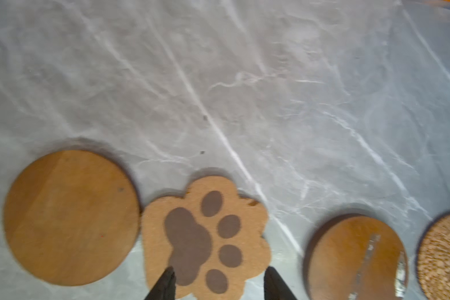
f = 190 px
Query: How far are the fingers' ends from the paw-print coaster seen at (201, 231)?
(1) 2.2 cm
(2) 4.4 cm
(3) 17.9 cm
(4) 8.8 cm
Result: 4
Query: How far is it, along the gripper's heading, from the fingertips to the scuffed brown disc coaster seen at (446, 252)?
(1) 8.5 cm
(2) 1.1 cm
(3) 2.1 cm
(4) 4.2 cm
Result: 1
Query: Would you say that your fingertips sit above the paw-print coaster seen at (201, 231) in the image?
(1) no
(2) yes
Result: 1
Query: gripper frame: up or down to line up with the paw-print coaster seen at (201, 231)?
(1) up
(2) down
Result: 2
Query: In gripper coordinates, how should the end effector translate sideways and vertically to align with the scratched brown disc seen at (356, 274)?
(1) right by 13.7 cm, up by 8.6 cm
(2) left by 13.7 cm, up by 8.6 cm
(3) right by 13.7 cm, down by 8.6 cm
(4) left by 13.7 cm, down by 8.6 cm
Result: 3
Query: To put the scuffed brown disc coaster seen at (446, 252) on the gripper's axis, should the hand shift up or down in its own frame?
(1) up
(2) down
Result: 2
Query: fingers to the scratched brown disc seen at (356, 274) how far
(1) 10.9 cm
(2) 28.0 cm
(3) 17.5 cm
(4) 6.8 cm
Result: 3
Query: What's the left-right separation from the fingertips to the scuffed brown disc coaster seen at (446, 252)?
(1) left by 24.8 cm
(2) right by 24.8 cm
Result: 2
